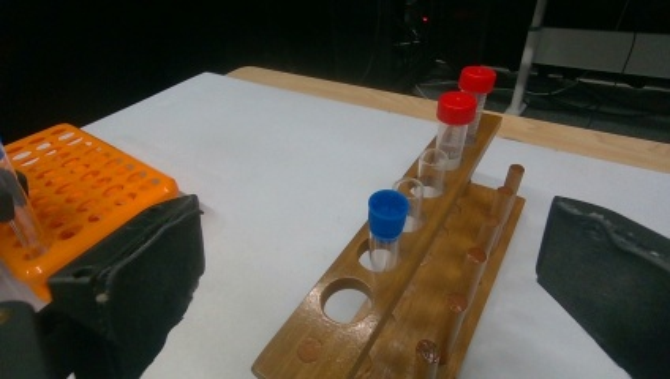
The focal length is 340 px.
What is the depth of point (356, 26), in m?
1.498
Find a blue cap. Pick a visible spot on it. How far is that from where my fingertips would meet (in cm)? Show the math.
Where the fingertips would meet: at (361, 209), depth ≈ 11.2 cm
Blue cap: at (387, 202), depth ≈ 14.1 cm
Ahead = object depth - fingertip depth = 14.1 - 11.2 = 2.9 cm
Right of the fingertips ≈ 1.3 cm
Down from the fingertips ≈ -0.1 cm
Total distance = √(ahead² + right² + down²) = √(2.9² + 1.3² + (-0.1)²) = 3.2 cm
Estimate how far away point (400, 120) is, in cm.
44.3
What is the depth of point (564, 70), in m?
1.811
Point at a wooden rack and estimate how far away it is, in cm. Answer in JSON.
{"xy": [410, 327], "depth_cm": 21.2}
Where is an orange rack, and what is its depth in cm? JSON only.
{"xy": [94, 185], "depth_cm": 31.0}
